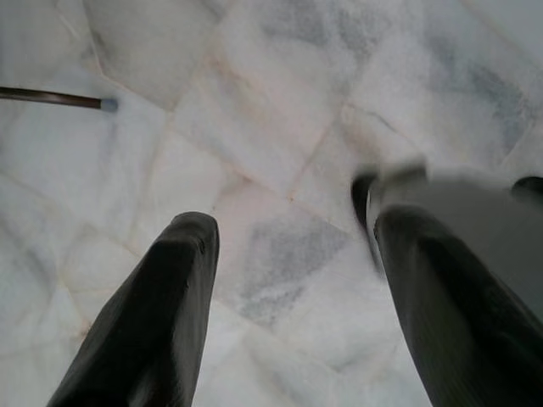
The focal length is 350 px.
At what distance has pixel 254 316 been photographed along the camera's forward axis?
66.9cm

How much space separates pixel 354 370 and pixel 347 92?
0.515 m

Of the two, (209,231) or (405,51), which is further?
(405,51)

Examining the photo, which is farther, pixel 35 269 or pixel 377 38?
pixel 35 269

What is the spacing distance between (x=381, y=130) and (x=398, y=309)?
550mm

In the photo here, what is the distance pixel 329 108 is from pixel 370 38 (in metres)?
0.133

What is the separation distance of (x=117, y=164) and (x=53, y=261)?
275 mm

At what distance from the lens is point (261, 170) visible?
636mm

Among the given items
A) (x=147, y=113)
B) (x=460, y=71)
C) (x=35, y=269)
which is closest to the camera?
(x=460, y=71)

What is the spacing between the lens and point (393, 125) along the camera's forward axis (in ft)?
1.948

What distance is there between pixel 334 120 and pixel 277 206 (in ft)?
0.606

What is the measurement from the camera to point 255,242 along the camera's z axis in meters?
0.651

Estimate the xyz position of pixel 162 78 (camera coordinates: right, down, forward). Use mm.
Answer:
(-211, -235, 646)

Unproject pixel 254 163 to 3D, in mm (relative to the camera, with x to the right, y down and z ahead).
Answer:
(-36, -74, 636)

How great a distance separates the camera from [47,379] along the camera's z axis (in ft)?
2.656

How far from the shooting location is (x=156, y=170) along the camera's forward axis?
0.668 meters

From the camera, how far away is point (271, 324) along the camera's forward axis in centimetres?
66.5

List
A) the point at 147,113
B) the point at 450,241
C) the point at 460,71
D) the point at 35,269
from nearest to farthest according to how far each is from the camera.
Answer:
1. the point at 450,241
2. the point at 460,71
3. the point at 147,113
4. the point at 35,269

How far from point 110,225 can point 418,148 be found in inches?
23.98

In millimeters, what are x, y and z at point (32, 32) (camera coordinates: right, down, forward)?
(-493, -349, 700)

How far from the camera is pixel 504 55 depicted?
0.556 m

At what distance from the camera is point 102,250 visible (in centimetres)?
71.4
